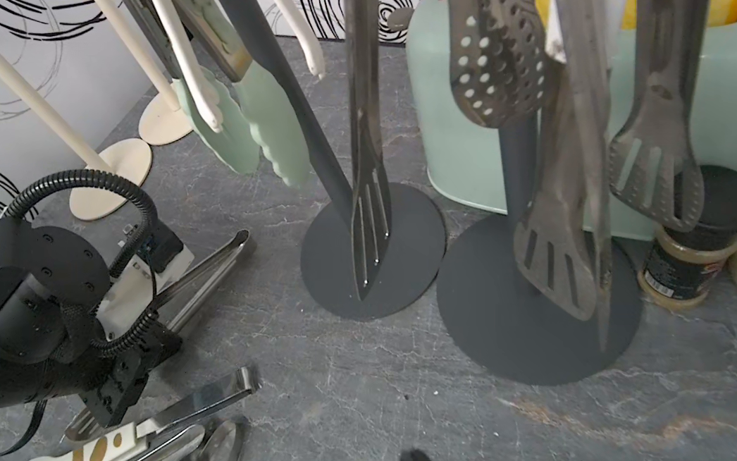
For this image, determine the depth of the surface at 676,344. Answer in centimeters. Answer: Looks like 35.0 cm.
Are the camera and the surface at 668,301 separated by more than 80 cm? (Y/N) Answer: N
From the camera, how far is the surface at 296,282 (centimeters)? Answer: 45.7 cm.
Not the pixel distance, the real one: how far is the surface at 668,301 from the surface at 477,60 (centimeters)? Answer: My estimate is 27.0 cm.
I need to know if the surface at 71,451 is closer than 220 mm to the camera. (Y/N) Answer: N
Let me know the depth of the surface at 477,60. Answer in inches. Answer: Roughly 6.4 in.
